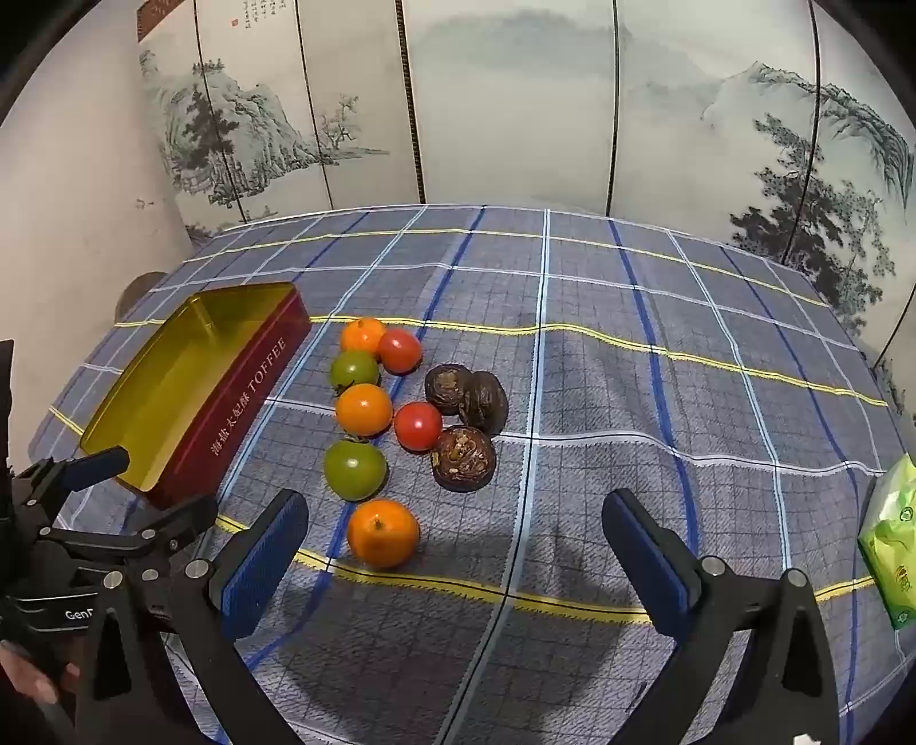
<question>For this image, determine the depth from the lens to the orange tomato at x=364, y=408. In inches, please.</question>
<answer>roughly 8.6 inches</answer>
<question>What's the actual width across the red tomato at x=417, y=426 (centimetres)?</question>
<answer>roughly 3.1 centimetres</answer>
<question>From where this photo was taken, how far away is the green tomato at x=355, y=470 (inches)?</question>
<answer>roughly 7.4 inches</answer>
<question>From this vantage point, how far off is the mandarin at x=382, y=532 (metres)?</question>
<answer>roughly 0.164 metres</answer>
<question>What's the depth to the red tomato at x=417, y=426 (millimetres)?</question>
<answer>roughly 211 millimetres</answer>
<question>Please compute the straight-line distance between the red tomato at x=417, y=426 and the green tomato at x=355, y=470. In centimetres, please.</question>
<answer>roughly 4.6 centimetres</answer>
